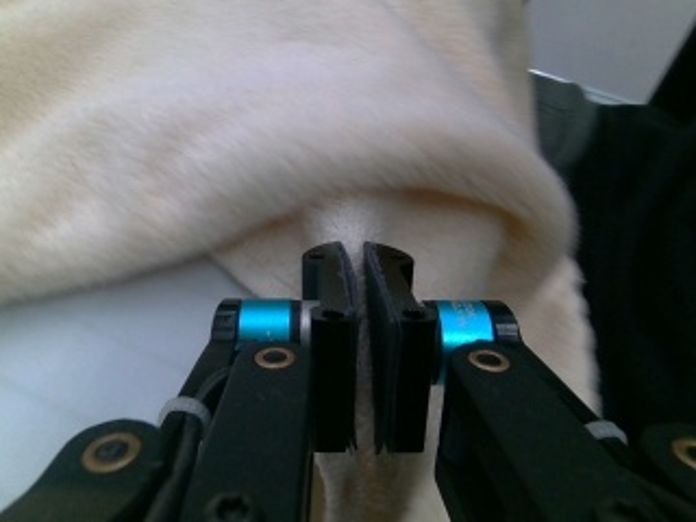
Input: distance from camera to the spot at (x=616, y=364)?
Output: 0.184 meters.
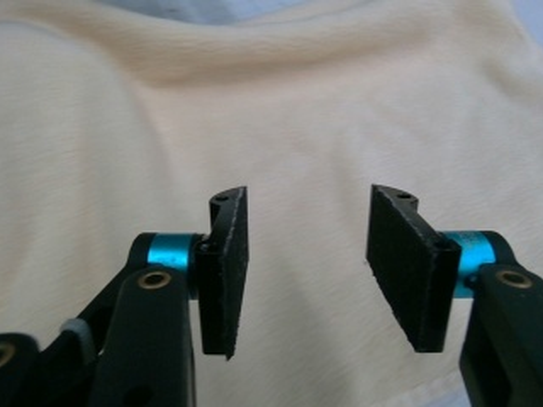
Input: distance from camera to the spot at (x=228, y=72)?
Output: 0.250 meters.
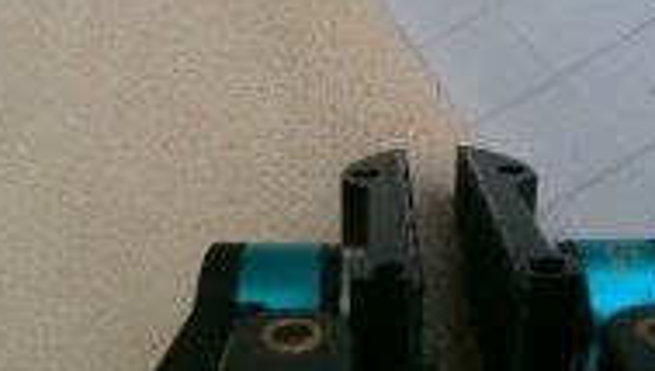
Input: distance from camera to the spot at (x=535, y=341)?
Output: 0.078 meters.
